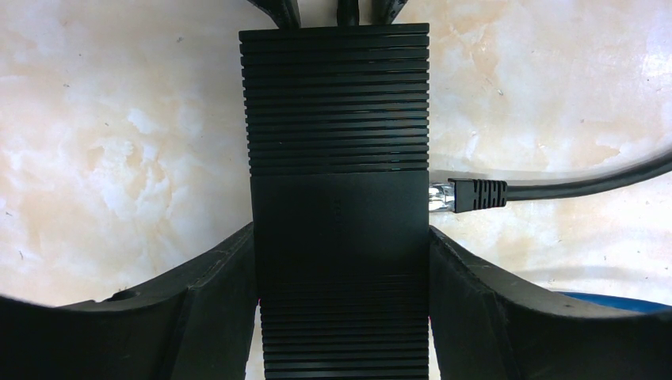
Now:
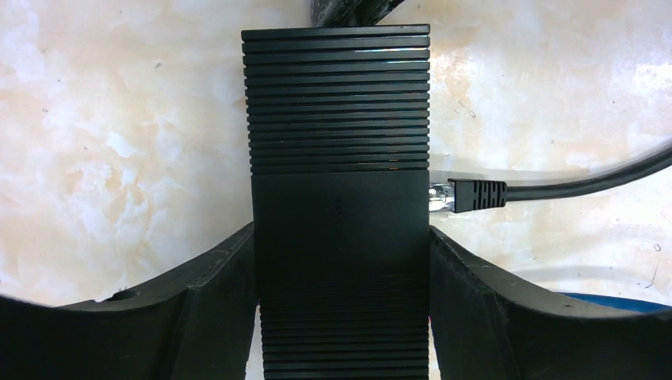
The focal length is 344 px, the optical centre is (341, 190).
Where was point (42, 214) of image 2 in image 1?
[63, 190]
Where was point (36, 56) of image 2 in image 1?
[57, 30]
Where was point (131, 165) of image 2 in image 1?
[152, 141]
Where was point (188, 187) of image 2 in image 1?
[209, 164]
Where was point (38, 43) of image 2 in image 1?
[59, 16]
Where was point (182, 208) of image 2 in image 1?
[203, 186]
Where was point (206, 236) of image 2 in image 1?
[227, 214]
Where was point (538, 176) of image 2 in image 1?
[566, 157]
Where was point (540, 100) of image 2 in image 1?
[570, 78]
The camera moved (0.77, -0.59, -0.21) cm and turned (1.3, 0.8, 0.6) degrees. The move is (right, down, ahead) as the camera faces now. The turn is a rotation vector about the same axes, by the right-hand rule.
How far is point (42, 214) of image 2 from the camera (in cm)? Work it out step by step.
Same point in image 1: (63, 190)
Lens distortion: small
Corrected for the turn = (63, 190) rotated by (-1.3, -0.8, -0.6) degrees = (55, 201)
Disparity in x = 55 - 42 = 13 px
Pixels from centre = 55 - 341 = -286 px
Depth = (focal length * move right - pixels from centre * move ahead) / disparity = (344 * 0.77 - (-286) * (-0.21)) / 13 = (264.88 - 60.06) / 13 = 204.82 / 13 = 15.8 cm
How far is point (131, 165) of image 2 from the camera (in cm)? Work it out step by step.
Same point in image 1: (152, 141)
Lens distortion: small
Corrected for the turn = (152, 141) rotated by (-1.3, -0.8, -0.6) degrees = (146, 151)
Disparity in x = 146 - 131 = 15 px
Pixels from centre = 146 - 341 = -195 px
Depth = (focal length * move right - pixels from centre * move ahead) / disparity = (344 * 0.77 - (-195) * (-0.21)) / 15 = (264.88 - 40.95) / 15 = 223.93 / 15 = 14.9 cm
